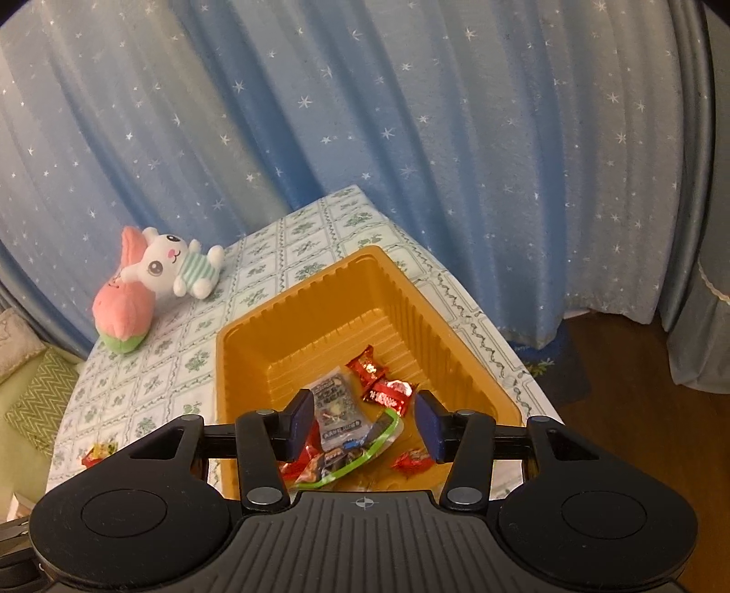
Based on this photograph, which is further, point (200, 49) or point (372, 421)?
point (200, 49)

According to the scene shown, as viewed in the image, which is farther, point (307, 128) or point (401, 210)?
point (401, 210)

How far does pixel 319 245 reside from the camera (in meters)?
0.554

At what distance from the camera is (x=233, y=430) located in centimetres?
8.7

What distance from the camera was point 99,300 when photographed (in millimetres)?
515

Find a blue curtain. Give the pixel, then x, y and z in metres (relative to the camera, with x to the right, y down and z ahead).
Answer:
(410, 137), at (0.106, -0.403, 0.694)

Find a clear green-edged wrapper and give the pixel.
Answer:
[365,449]

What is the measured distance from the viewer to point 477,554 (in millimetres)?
41

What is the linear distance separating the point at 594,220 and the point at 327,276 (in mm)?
893

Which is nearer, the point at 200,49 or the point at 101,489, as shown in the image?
the point at 101,489

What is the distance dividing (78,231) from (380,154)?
36.60 inches

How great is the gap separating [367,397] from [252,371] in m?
0.144

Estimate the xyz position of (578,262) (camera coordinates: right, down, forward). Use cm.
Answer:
(70.2, -17.2, 94.8)

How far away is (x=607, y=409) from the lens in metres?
0.842

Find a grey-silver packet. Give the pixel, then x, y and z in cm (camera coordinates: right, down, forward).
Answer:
[335,406], at (-2.5, 7.9, 29.0)

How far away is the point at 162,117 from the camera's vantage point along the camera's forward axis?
0.608m

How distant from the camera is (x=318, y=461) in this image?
23.9cm

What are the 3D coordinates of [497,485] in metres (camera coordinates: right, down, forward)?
(0.094, 0.119, 0.206)

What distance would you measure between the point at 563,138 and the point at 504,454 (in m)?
0.893

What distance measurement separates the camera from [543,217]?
2.377 feet
